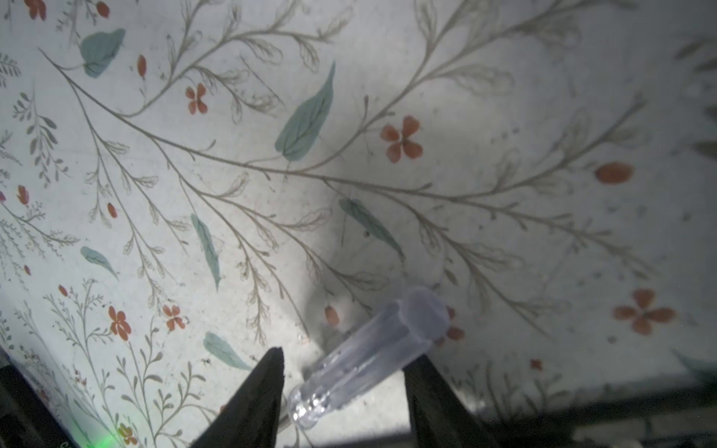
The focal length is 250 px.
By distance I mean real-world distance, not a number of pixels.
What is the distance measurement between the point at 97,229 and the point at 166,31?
10.8cm

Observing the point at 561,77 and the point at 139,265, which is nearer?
the point at 561,77

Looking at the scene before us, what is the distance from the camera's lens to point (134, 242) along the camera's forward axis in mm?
132

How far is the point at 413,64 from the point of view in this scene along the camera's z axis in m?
0.079

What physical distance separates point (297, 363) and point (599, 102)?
13.5 cm

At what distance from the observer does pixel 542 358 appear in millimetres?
81

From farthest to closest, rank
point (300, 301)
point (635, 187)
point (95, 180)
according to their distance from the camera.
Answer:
point (95, 180)
point (300, 301)
point (635, 187)

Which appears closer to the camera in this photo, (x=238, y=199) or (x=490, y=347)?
(x=490, y=347)

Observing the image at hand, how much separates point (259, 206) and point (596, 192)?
0.367ft

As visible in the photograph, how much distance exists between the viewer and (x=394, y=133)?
8.4cm

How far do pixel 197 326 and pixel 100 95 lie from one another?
117 mm

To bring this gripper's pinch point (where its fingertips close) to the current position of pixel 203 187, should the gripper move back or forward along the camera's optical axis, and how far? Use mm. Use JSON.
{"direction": "forward", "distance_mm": 18}

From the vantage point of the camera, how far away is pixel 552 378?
0.266 ft

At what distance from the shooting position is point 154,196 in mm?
122

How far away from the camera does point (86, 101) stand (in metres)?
0.126

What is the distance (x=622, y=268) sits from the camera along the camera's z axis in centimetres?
7.1

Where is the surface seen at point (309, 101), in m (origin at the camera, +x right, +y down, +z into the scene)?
(-0.013, -0.040, 0.091)

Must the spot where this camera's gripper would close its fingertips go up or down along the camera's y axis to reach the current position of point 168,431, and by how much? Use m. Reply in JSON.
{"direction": "down", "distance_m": 0.070}

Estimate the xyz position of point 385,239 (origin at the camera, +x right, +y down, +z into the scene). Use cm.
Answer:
(1.4, 0.7, 9.1)

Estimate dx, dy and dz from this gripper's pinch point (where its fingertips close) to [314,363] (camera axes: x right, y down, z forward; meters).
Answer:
(-0.013, 0.009, 0.015)

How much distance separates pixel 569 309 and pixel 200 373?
16.5 cm

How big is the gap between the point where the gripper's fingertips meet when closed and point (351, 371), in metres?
0.009

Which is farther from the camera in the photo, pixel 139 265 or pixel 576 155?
pixel 139 265

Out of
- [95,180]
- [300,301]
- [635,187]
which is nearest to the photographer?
[635,187]

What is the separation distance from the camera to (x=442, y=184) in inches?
3.23

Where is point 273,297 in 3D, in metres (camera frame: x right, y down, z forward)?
(-0.032, 0.032, 0.110)
